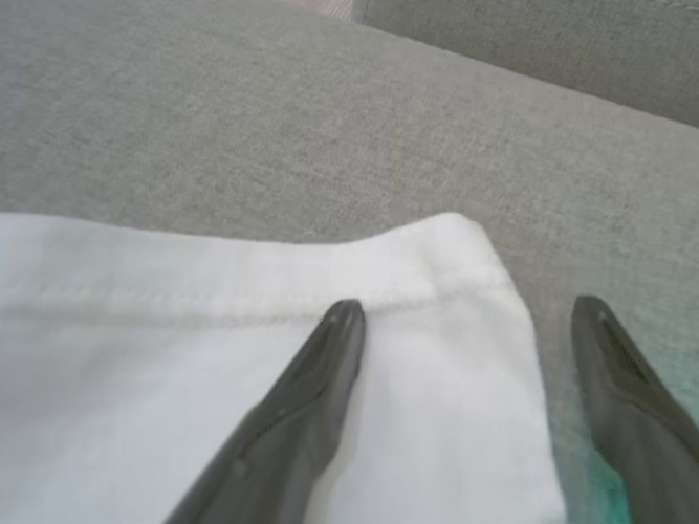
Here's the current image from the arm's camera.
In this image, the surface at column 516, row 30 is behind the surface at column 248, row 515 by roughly 0.171 meters.
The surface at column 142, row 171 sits 0.133 meters from the camera.
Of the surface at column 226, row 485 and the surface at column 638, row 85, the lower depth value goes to the surface at column 226, row 485.
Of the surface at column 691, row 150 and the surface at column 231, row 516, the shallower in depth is the surface at column 231, row 516.
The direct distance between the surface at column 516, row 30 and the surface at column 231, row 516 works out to 0.241 meters.
